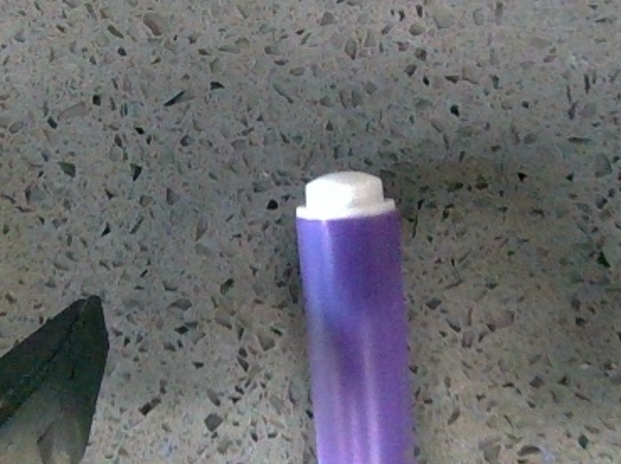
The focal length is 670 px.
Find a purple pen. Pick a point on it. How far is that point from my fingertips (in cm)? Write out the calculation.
Where the fingertips would meet: pixel (364, 327), depth ≈ 10.2 cm
Purple pen: pixel (349, 226), depth ≈ 10.0 cm
Forward = object depth − fingertip depth = 10.0 − 10.2 = -0.2 cm
Right of the fingertips ≈ -0.3 cm
Down from the fingertips ≈ -1.6 cm
Distance = √(forward² + right² + down²) = √((-0.2)² + (-0.3)² + (-1.6)²) = 1.6 cm
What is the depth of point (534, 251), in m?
0.111
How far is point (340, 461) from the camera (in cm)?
10.2
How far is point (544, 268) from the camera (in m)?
0.111
